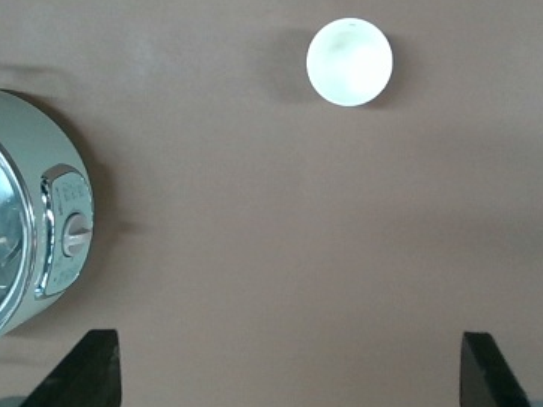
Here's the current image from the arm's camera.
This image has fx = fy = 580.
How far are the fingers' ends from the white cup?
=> around 39.4 centimeters
